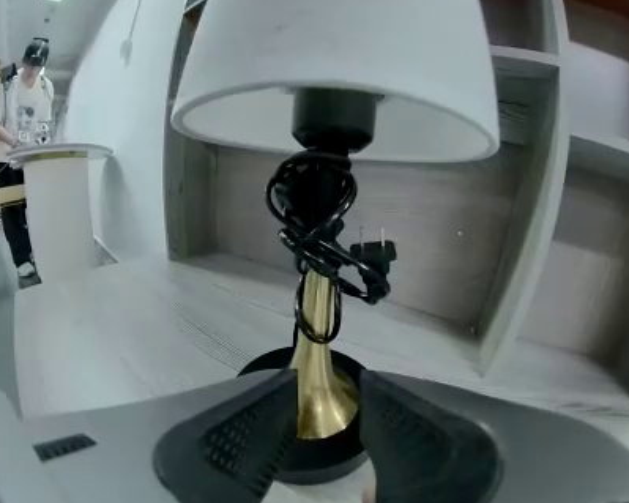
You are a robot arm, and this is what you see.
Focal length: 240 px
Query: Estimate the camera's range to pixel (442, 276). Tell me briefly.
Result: 12.8 inches from the camera.
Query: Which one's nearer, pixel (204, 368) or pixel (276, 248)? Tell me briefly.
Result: Pixel (204, 368) sits closer.
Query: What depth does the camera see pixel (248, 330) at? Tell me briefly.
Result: I'd say 11.1 inches.
